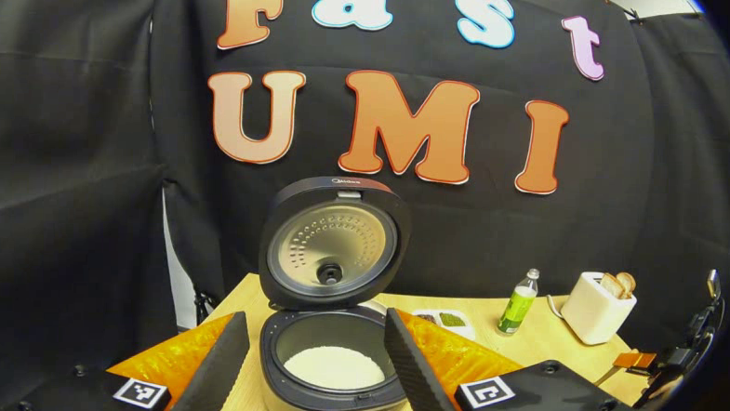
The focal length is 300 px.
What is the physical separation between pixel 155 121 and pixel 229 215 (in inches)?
18.25

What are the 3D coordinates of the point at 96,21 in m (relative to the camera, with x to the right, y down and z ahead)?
(-0.751, -0.621, 0.424)

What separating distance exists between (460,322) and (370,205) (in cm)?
52.7

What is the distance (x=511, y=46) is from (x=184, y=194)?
3.970 feet

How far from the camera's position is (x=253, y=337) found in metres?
0.58

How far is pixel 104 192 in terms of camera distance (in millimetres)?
602

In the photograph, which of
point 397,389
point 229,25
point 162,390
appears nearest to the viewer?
point 162,390

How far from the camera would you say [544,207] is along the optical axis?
792 mm

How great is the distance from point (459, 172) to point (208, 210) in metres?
0.86

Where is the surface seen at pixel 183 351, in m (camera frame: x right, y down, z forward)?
(-0.069, 0.069, 0.089)

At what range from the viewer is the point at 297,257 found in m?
0.44

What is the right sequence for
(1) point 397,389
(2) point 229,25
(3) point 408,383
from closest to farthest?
(3) point 408,383
(1) point 397,389
(2) point 229,25

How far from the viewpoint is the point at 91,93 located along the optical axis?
0.50 meters

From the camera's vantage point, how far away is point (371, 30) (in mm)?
693

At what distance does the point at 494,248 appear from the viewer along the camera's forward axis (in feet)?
2.72

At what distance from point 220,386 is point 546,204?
0.93m

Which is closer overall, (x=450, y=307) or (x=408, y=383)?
(x=408, y=383)

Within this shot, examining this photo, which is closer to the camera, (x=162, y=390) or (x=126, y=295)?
(x=162, y=390)

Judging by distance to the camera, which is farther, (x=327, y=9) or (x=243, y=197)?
(x=243, y=197)

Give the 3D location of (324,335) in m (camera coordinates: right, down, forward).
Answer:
(-0.063, 0.261, 0.478)

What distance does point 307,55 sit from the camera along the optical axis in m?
0.72

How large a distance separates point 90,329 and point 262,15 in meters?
1.27

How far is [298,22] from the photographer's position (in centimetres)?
69.9
